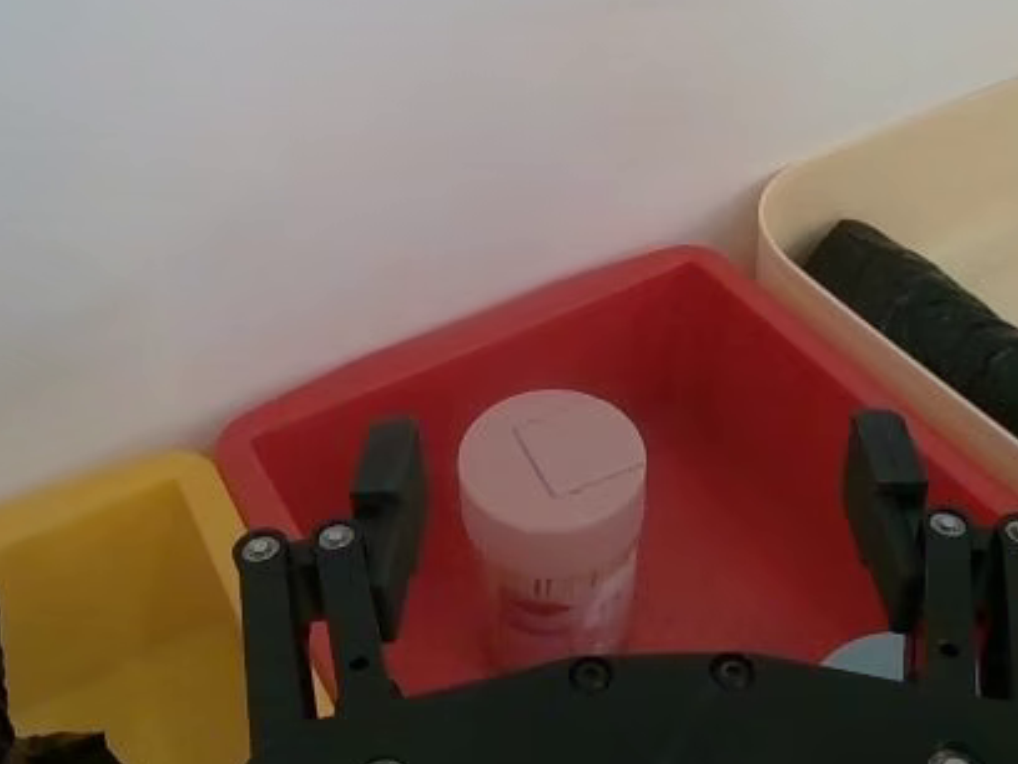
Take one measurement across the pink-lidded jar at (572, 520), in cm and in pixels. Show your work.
Actual size: about 4.5 cm
Edges: (472, 538), (642, 509)
Apparent size = sqrt((642 - 472)^2 + (538 - 509)^2) = 172 px
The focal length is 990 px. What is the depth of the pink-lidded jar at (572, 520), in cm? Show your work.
Distance from the camera = focal length * actual size / apparent size = 990 * 4.5 / 172 = 25.9 cm
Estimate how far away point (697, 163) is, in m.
0.36
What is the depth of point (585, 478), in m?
0.25
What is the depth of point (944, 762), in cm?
10.3
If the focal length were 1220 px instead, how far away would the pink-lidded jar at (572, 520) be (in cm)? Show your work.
Distance from the camera = focal length * actual size / apparent size = 1220 * 4.5 / 172 = 31.9 cm
